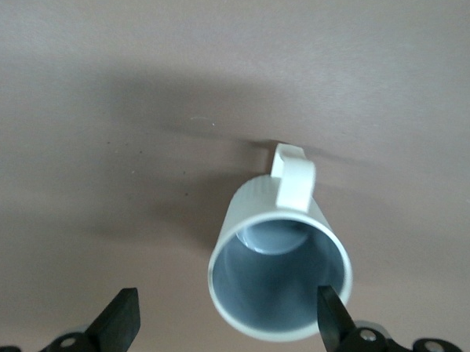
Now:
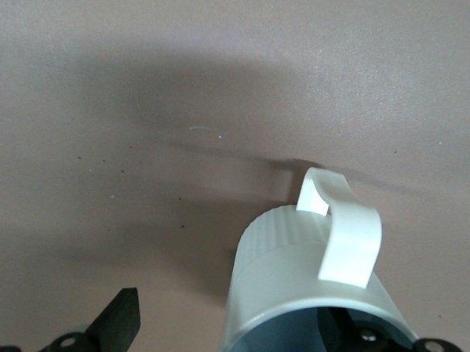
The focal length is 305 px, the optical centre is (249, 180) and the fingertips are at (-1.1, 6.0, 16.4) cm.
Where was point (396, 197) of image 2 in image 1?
[345, 166]
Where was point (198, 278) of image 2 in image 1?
[200, 235]
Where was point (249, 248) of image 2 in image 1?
[235, 202]
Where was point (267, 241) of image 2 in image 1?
[247, 194]
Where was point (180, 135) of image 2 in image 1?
[183, 123]
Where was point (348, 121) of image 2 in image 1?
[307, 110]
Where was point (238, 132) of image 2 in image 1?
[227, 121]
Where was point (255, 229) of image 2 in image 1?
[240, 190]
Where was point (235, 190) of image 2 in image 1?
[226, 164]
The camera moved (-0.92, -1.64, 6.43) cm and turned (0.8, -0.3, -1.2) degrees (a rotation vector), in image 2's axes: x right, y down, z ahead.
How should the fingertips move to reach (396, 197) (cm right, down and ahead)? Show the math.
In image 1: (345, 166)
Lens distortion: small
Corrected for the turn = (345, 166) rotated by (-0.8, 0.3, 1.2) degrees = (347, 172)
Shift in x = 347 − 396 = -49 px
Pixels from centre = 347 − 249 = 98 px
Depth = (focal length × move right − pixels from centre × move ahead) ÷ shift = (305 × (-0.92) − 98 × 6.43) ÷ (-49) = (-280.6 − 630.14) ÷ (-49) = -910.74 ÷ (-49) = 18.6 cm
Right of the camera = (x − centre x) × depth ÷ focal length = (396 − 249) × 18.6 ÷ 305 = 9.0 cm
Down from the camera = (y − centre y) × depth ÷ focal length = (197 − 180) × 18.6 ÷ 305 = 1.0 cm
From the fingertips = (right, down, depth) − fingertips = (9.0, 1.0, 18.6) − (-1.1, 6.0, 16.4) = (10.1, -5.0, 2.2) cm
Is that point where the fingertips would close? no
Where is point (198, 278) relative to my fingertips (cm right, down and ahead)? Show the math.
In image 1: (200, 235)
Lens distortion: small
Corrected for the turn = (200, 235) rotated by (-0.8, 0.3, 1.2) degrees = (200, 238)
Shift in y = 238 − 278 = -40 px
Pixels from centre = 238 − 180 = 58 px
Depth = (focal length × move down − pixels from centre × move ahead) ÷ shift = (305 × (-1.64) − 58 × 6.43) ÷ (-40) = (-500.2 − 372.94) ÷ (-40) = -873.14 ÷ (-40) = 21.8 cm
Right of the camera = (x − centre x) × depth ÷ focal length = (198 − 249) × 21.8 ÷ 305 = -3.6 cm
Down from the camera = (y − centre y) × depth ÷ focal length = (278 − 180) × 21.8 ÷ 305 = 7.0 cm
From the fingertips = (right, down, depth) − fingertips = (-3.6, 7.0, 21.8) − (-1.1, 6.0, 16.4) = (-2.5, 1.0, 5.4) cm
Is that point where the fingertips would close? no
